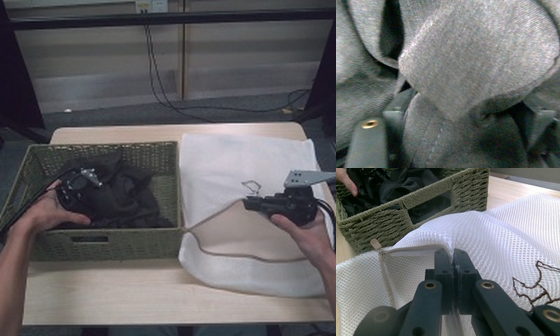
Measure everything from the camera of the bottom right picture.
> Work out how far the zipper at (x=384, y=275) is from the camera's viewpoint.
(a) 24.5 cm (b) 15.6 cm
(b) 15.6 cm
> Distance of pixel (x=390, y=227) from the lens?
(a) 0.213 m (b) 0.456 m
(a) 0.213 m
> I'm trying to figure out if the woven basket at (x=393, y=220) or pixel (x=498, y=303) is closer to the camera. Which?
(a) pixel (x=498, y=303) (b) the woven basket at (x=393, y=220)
(a) pixel (x=498, y=303)
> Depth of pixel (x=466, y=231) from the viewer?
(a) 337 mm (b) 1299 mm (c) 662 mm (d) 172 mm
(d) 172 mm
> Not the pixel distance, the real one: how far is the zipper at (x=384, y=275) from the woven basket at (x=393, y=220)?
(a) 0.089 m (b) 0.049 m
(a) 0.089 m
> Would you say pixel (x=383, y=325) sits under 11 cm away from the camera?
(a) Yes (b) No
(a) Yes
